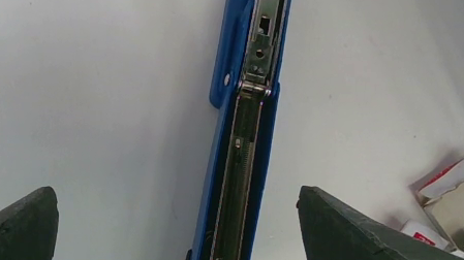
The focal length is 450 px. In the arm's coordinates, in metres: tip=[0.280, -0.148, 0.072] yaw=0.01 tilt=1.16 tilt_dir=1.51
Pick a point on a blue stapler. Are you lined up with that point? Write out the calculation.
Blue stapler: pixel (237, 174)
Where the gripper would land if lowered vertically: (158, 219)
Offset right in the picture ≈ 0.031 m
Offset up in the picture ≈ 0.017 m
Picture right, in the arm's axes = (cos(yaw), sin(yaw)) = (cos(0.01), sin(0.01)) = (1.000, 0.010)
Picture up, in the arm's axes = (-sin(yaw), cos(yaw)) = (-0.010, 1.000)
Move = offset right * picture right + offset up * picture up = 0.031 * (1.000, 0.010) + 0.017 * (-0.010, 1.000) = (0.031, 0.017) m
New position = tip + move = (0.280, -0.148) + (0.031, 0.017) = (0.311, -0.131) m
Distance to move = sqrt(0.031^2 + 0.017^2) = 0.035 m
Lined up (within 0.02 m)? 0.035 >= 0.02, so no
